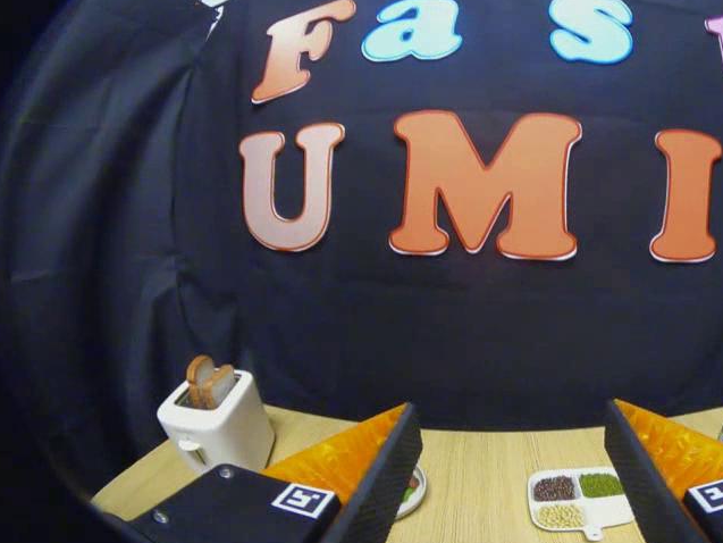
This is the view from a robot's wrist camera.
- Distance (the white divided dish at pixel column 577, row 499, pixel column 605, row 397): 338 mm.
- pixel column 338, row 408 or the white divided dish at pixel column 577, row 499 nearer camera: The white divided dish at pixel column 577, row 499.
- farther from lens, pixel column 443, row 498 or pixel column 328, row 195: Pixel column 328, row 195.
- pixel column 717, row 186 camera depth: 447 mm.
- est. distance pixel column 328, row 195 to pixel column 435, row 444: 596 mm.
